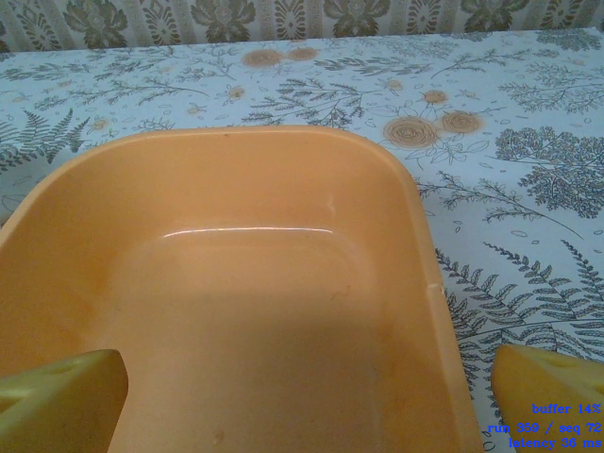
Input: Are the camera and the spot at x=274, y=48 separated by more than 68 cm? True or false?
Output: false
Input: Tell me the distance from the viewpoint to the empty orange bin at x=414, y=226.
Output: In this image, the depth of the empty orange bin at x=414, y=226 is roughly 13.3 cm.
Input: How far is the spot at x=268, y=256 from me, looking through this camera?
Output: The camera is separated from the spot at x=268, y=256 by 20.2 cm.
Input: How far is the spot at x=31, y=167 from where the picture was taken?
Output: As far as I can tell, the spot at x=31, y=167 is 27.3 cm from the camera.
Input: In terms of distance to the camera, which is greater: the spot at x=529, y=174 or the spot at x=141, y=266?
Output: For the spot at x=529, y=174 versus the spot at x=141, y=266, the deeper object is the spot at x=529, y=174.
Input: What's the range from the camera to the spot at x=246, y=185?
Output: From where the picture was taken, the spot at x=246, y=185 is about 19.5 cm away.
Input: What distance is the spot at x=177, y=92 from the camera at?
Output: The camera depth at the spot at x=177, y=92 is 33.3 cm.
